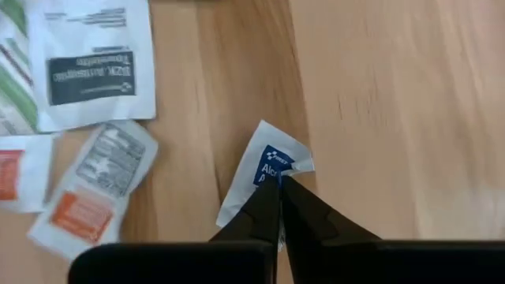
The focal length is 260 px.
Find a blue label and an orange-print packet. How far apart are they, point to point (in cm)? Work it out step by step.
Blue label: at (276, 162), depth ≈ 11.2 cm
Orange-print packet: at (77, 225), depth ≈ 10.6 cm
Difference in the image plane ≈ 8.8 cm
Depth difference = 11.2 - 10.6 = 0.6 cm
Total distance = √(difference in the image plane² + depth difference²) = √(8.8² + 0.6²) = 8.8 cm
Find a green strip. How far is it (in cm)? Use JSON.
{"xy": [11, 89], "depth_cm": 10.6}
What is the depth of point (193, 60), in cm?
11.4
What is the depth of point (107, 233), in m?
0.107
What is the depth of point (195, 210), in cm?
11.0
